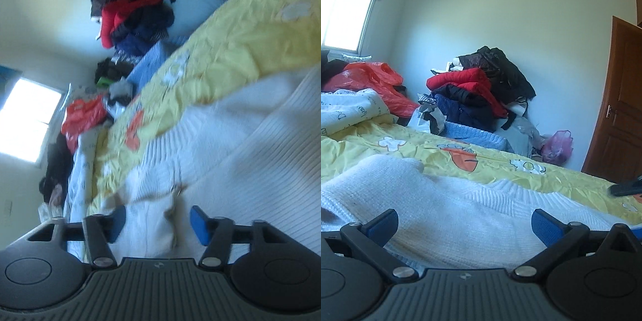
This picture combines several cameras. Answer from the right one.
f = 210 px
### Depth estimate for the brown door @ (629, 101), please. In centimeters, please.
It's roughly 180.9 cm from the lens.

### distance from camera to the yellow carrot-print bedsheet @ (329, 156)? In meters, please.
About 0.276 m from the camera.

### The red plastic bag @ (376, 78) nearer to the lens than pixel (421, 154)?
No.

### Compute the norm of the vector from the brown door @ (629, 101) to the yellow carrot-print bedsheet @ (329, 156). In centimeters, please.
They're about 252.3 cm apart.

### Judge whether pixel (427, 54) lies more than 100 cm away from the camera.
Yes.

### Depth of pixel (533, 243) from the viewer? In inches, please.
Close to 8.0 in.

